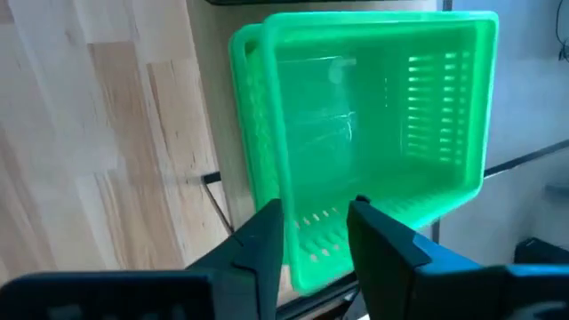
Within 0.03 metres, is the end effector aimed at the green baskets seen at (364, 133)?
Nope.
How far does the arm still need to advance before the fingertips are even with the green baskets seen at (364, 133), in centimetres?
Approximately 11.4 centimetres.
